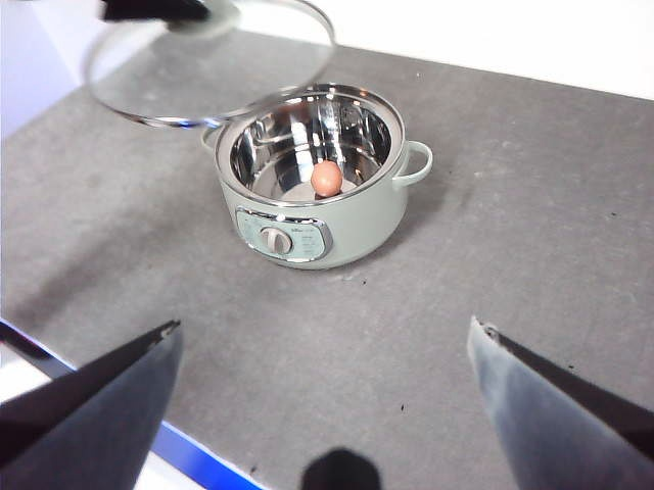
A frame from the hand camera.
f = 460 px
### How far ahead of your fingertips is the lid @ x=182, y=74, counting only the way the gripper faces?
Approx. 0.374 m.

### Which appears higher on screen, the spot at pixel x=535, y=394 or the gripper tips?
In the picture, the gripper tips appear higher than the spot at pixel x=535, y=394.

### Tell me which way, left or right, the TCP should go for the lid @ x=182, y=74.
Pretty sure it's left.

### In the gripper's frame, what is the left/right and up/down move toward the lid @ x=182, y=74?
Shift 0.151 m to the left and 0.063 m up.

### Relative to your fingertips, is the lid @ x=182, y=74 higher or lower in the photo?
In the photo, the lid @ x=182, y=74 appears higher than the fingertips.

